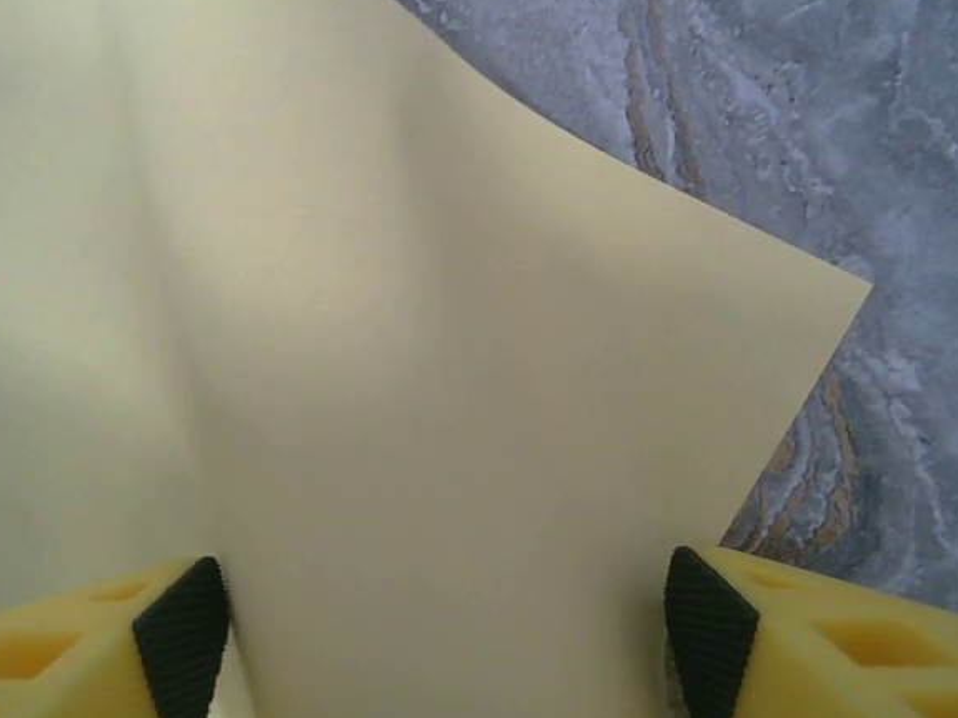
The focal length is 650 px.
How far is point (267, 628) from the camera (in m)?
0.106
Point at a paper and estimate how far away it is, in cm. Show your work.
Pixel: (244, 255)
Edges: (249, 670), (443, 45)
Size in the image = √((443 − 249)² + (670 − 45)²) = 654 px
Physical size ≈ 10.9 cm
Distance = focal length × physical size / size in the image = 650 × 10.9 / 654 = 10.8 cm
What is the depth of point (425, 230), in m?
0.105
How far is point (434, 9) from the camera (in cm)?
11.1
